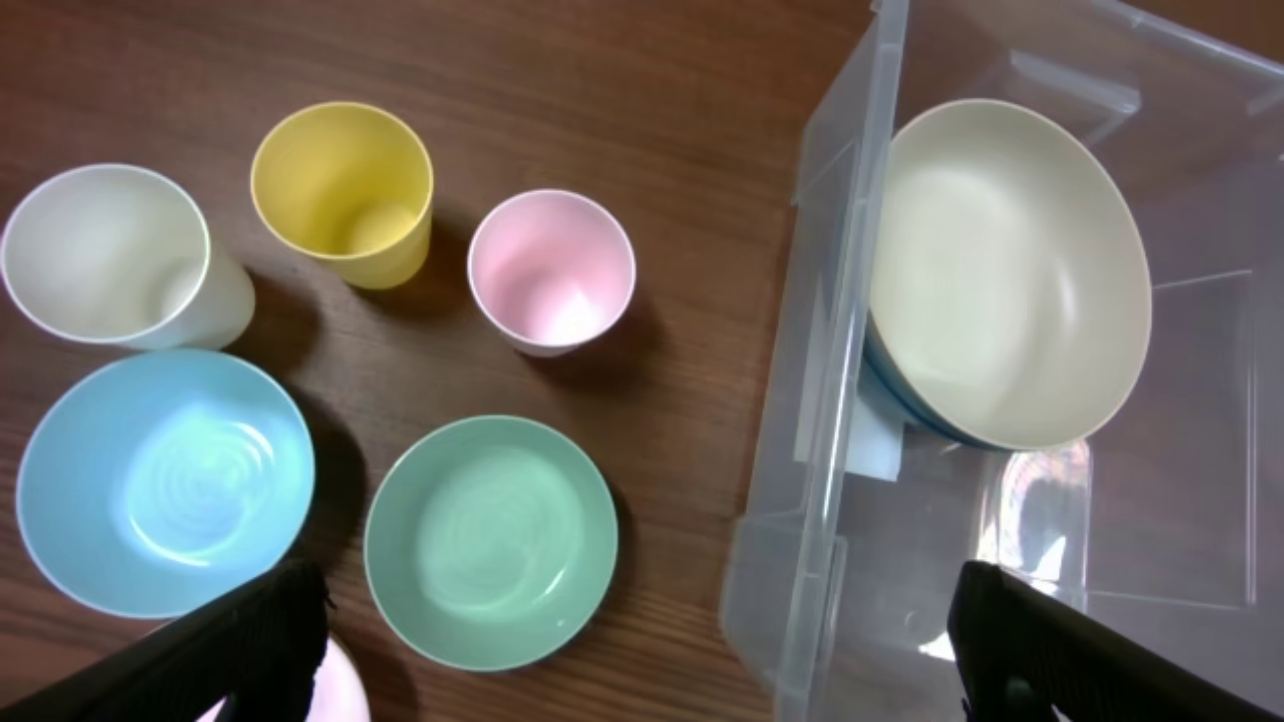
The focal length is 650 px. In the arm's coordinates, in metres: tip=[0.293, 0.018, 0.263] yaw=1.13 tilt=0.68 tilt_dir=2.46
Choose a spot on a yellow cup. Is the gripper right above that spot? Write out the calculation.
Yellow cup: pixel (342, 173)
Where the gripper would land: (547, 518)
Error right in the picture: about -0.115 m
Error up in the picture: about 0.176 m
Picture right, in the arm's axes = (cos(yaw), sin(yaw)) = (cos(1.13), sin(1.13)) = (0.427, 0.904)
Picture up, in the arm's axes = (-sin(yaw), cos(yaw)) = (-0.904, 0.427)
Move = error right * picture right + error up * picture up = -0.115 * (0.427, 0.904) + 0.176 * (-0.904, 0.427) = (-0.208, -0.029) m
Target = tip + move = (0.293, 0.018) + (-0.208, -0.029) = (0.085, -0.011) m
Distance to move = sqrt((-0.208)^2 + (-0.029)^2) = 0.210 m
Lined up (within 0.02 m)? 0.210 >= 0.02, so no
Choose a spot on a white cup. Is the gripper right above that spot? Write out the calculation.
White cup: pixel (123, 279)
Where the gripper would land: (547, 518)
Error right in the picture: about -0.213 m
Error up in the picture: about 0.113 m
Picture right, in the arm's axes = (cos(yaw), sin(yaw)) = (cos(1.13), sin(1.13)) = (0.427, 0.904)
Picture up, in the arm's axes = (-sin(yaw), cos(yaw)) = (-0.904, 0.427)
Move = error right * picture right + error up * picture up = -0.213 * (0.427, 0.904) + 0.113 * (-0.904, 0.427) = (-0.193, -0.144) m
Target = tip + move = (0.293, 0.018) + (-0.193, -0.144) = (0.100, -0.126) m
Distance to move = sqrt((-0.193)^2 + (-0.144)^2) = 0.241 m
Lined up (within 0.02 m)? 0.241 >= 0.02, so no
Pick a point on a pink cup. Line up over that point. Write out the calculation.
Pink cup: pixel (550, 253)
Where the gripper would land: (547, 518)
Error right in the picture: about -0.005 m
Error up in the picture: about 0.145 m
Picture right, in the arm's axes = (cos(yaw), sin(yaw)) = (cos(1.13), sin(1.13)) = (0.427, 0.904)
Picture up, in the arm's axes = (-sin(yaw), cos(yaw)) = (-0.904, 0.427)
Move = error right * picture right + error up * picture up = -0.005 * (0.427, 0.904) + 0.145 * (-0.904, 0.427) = (-0.133, 0.057) m
Target = tip + move = (0.293, 0.018) + (-0.133, 0.057) = (0.160, 0.075) m
Distance to move = sqrt((-0.133)^2 + 0.057^2) = 0.145 m
Already lined up (within 0.02 m)? 0.145 >= 0.02, so no
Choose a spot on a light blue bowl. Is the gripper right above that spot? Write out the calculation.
Light blue bowl: pixel (167, 470)
Where the gripper would land: (547, 518)
Error right in the picture: about -0.192 m
Error up in the picture: about 0.022 m
Picture right, in the arm's axes = (cos(yaw), sin(yaw)) = (cos(1.13), sin(1.13)) = (0.427, 0.904)
Picture up, in the arm's axes = (-sin(yaw), cos(yaw)) = (-0.904, 0.427)
Move = error right * picture right + error up * picture up = -0.192 * (0.427, 0.904) + 0.022 * (-0.904, 0.427) = (-0.102, -0.164) m
Target = tip + move = (0.293, 0.018) + (-0.102, -0.164) = (0.191, -0.146) m
Distance to move = sqrt((-0.102)^2 + (-0.164)^2) = 0.193 m
Lined up (within 0.02 m)? 0.193 >= 0.02, so no
